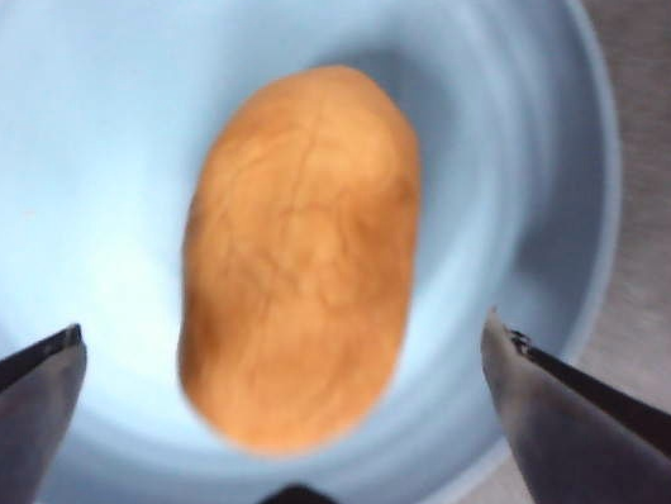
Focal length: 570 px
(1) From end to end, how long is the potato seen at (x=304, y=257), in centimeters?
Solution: 8.2 cm
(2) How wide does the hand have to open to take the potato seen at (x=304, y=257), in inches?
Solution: 2.0 in
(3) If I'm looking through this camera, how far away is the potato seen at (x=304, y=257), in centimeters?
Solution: 10.9 cm
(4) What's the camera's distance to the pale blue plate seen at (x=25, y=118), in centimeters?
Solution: 16.2 cm
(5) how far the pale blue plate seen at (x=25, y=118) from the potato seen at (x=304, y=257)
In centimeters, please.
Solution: 10.1 cm
